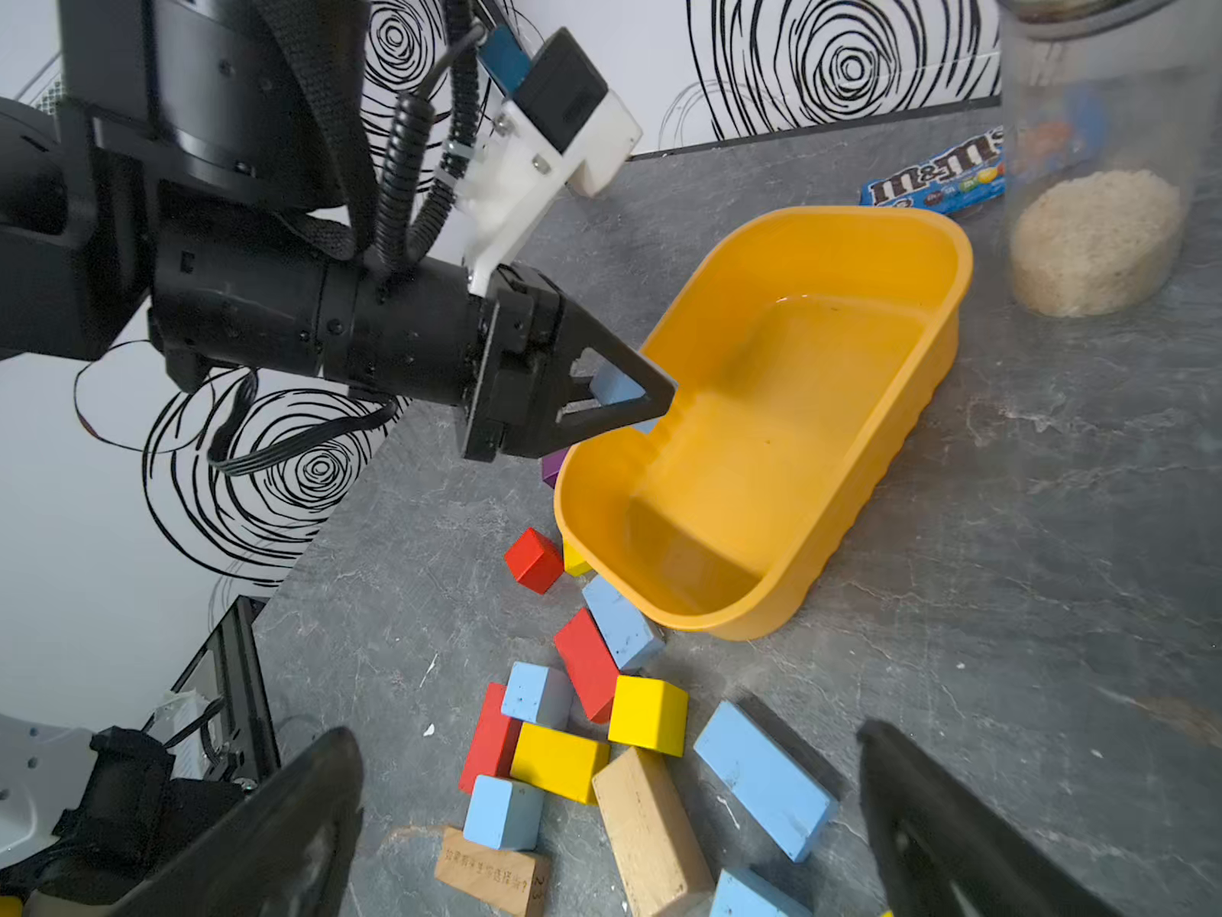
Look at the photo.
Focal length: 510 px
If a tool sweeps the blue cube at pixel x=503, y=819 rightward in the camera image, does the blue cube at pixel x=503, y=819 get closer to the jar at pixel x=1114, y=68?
yes
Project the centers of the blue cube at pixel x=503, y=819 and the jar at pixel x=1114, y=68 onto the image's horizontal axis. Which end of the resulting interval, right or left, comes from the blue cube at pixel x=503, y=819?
left
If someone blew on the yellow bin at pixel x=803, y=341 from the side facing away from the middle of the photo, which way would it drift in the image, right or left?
left
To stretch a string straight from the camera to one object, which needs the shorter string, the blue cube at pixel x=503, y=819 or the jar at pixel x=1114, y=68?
the jar
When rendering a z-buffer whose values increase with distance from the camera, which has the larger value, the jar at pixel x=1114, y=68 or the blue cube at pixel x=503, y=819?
the blue cube
